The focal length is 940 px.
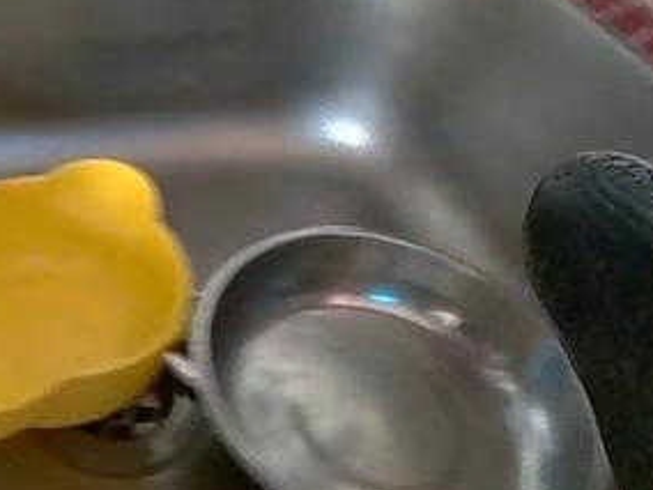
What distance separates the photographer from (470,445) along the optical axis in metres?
0.386

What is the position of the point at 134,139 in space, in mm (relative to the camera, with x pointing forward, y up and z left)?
(455, 52, 96)

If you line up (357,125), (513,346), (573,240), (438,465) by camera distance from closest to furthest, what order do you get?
(573,240), (438,465), (513,346), (357,125)

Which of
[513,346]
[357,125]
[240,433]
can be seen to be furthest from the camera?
[357,125]

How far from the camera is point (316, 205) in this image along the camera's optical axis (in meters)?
0.480

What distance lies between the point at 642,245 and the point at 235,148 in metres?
0.402

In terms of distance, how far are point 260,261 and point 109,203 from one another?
0.068 meters

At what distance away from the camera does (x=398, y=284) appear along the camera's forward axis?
43.5 centimetres

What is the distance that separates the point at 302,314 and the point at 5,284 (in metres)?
0.127

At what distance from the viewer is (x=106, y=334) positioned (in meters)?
0.360

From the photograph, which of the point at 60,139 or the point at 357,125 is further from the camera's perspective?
the point at 357,125

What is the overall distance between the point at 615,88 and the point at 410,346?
0.450 ft

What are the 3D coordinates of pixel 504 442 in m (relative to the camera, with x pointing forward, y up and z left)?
(0.389, -0.077, -0.068)

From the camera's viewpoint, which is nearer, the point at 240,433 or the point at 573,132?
the point at 240,433

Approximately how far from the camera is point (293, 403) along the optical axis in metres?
0.371

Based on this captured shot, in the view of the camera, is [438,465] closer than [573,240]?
No

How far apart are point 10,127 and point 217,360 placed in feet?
0.532

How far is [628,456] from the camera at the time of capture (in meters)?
0.091

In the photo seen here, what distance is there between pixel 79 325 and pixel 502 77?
0.735 feet

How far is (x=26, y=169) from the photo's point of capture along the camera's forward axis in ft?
1.397

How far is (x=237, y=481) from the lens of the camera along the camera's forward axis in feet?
1.173

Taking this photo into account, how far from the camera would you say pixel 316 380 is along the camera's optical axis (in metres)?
0.386

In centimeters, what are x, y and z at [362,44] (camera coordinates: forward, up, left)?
(47.0, 10.1, -1.8)
